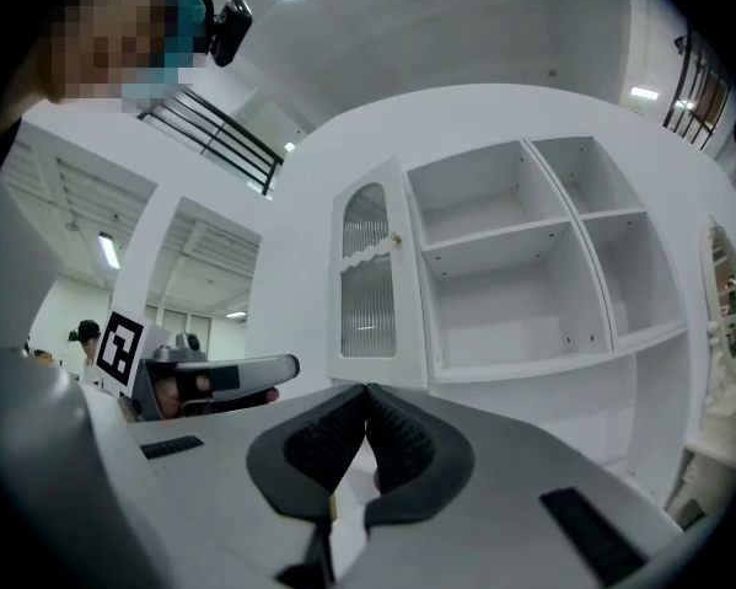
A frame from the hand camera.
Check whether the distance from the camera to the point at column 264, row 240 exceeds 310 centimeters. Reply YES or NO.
NO
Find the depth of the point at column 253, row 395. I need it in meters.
about 0.143 meters
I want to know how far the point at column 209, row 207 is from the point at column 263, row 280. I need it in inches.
about 32.0 inches
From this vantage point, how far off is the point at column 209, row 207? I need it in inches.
about 46.1 inches
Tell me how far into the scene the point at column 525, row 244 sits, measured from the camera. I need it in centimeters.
about 41.1 centimeters
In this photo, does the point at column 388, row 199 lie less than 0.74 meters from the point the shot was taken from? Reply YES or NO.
YES
